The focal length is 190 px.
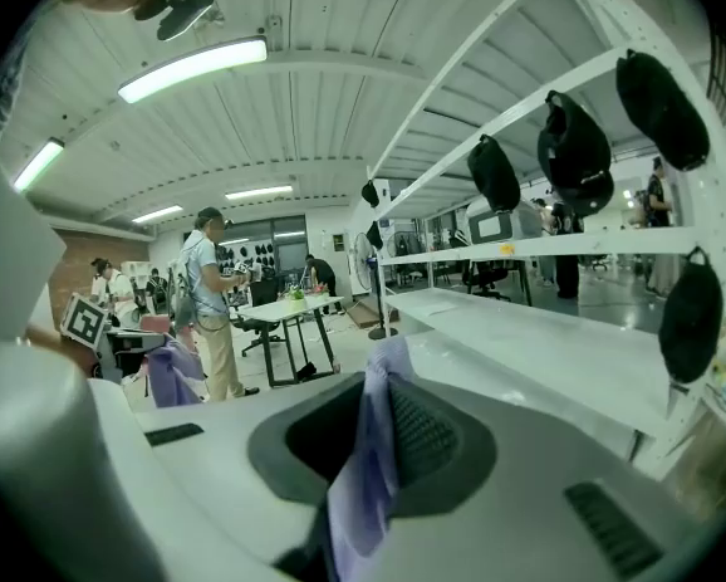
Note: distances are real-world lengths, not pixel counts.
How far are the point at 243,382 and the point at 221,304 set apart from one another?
1.109 meters

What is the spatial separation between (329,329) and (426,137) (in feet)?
9.358

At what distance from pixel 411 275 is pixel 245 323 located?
4389 mm

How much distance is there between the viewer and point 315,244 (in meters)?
4.467

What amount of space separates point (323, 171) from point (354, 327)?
2658mm

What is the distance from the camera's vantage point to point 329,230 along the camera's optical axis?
451.8cm

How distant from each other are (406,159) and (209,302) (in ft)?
5.804

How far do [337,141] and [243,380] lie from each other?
328.1 centimetres

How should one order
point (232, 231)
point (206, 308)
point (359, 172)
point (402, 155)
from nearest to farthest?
point (206, 308), point (402, 155), point (359, 172), point (232, 231)

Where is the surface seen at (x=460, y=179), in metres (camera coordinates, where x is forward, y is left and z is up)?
(0.871, -0.532, 0.617)

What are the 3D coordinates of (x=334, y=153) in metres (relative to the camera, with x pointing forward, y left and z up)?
(2.661, 0.487, 2.220)

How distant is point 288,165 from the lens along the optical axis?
265.1 centimetres

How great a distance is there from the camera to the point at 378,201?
1647mm

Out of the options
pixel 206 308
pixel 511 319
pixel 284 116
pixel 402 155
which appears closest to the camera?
pixel 511 319

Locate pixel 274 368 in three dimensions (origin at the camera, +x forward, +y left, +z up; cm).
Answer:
(194.2, 98.3, -86.4)

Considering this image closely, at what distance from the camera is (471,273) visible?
1.960 meters

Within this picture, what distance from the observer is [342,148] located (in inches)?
99.53

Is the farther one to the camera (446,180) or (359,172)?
(359,172)

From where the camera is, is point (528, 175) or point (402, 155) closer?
point (528, 175)

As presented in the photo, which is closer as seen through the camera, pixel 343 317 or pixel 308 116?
pixel 308 116

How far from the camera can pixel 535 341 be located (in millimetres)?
593

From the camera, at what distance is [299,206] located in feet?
14.418

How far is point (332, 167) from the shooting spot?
2834mm
